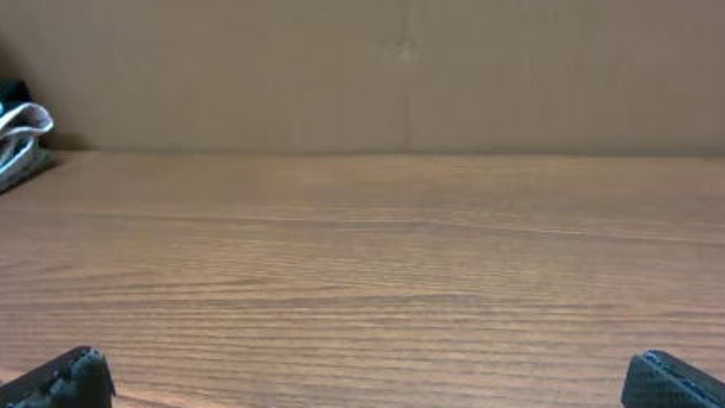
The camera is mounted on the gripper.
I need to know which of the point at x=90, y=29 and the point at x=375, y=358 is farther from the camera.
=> The point at x=90, y=29
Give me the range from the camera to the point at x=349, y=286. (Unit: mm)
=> 429 mm
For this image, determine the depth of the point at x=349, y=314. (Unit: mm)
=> 400 mm
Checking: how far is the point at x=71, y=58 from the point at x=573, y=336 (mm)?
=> 653 mm
